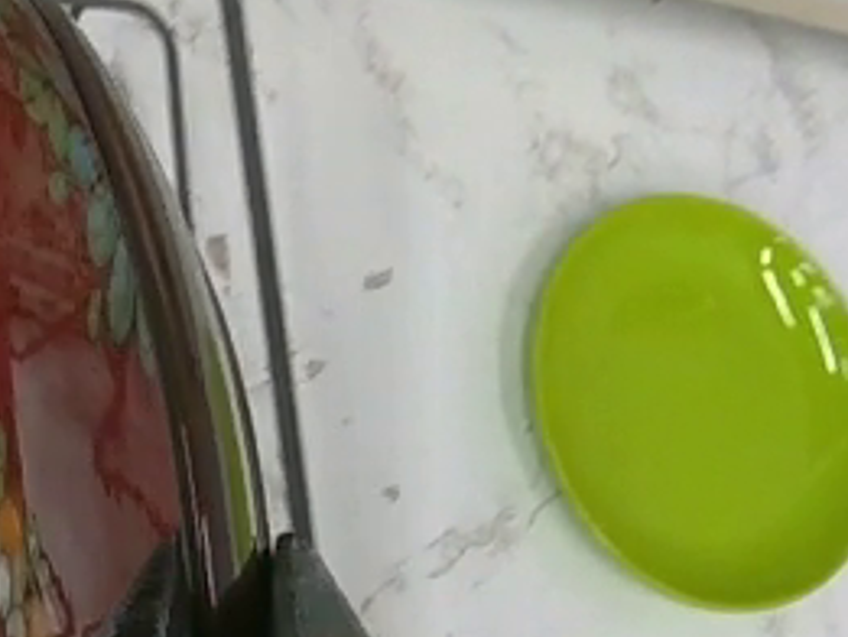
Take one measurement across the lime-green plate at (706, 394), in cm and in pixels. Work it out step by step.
Actual size ≈ 15.0 cm
Edges: (611, 212), (803, 595)
Size in pixels = √((803 − 611)² + (595 − 212)²) = 428 px
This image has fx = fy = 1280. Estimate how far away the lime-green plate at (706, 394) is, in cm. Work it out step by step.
Distance = focal length × actual size ÷ size in pixels = 1280 × 15.0 ÷ 428 = 44.9 cm
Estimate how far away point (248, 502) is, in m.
0.141
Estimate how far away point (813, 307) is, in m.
0.475
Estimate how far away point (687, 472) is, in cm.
44.9
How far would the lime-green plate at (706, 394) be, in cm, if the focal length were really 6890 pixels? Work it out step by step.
Distance = focal length × actual size ÷ size in pixels = 6890 × 15.0 ÷ 428 = 241.5 cm
